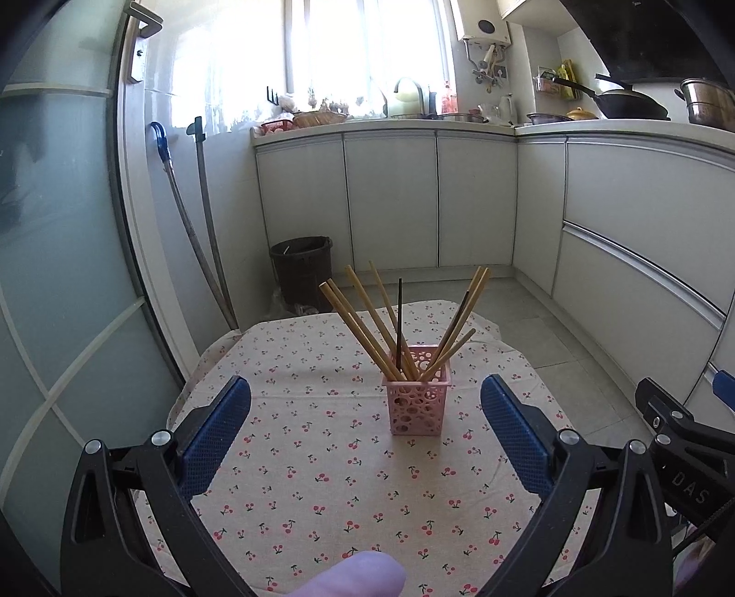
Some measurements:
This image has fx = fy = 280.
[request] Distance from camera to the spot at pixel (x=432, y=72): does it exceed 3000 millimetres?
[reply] No
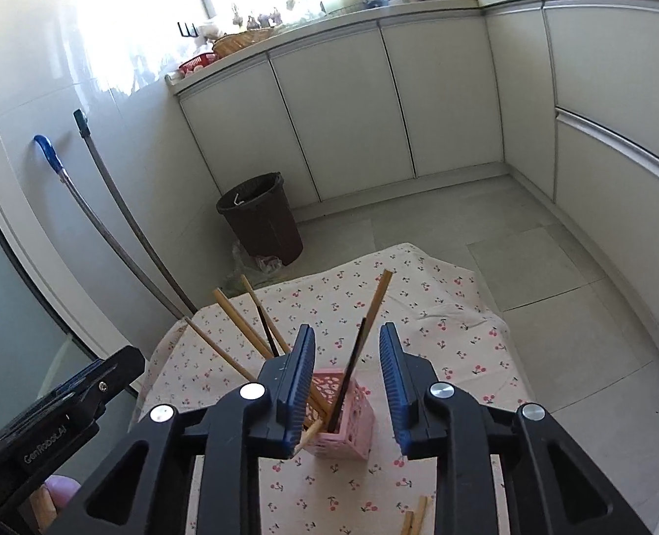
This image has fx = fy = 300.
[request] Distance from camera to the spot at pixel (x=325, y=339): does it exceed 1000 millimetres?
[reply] No
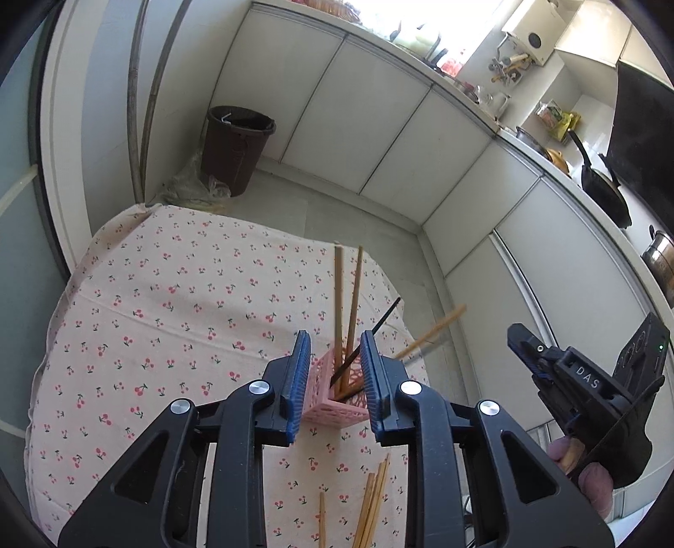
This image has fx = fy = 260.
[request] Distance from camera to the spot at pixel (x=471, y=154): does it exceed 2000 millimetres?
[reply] No
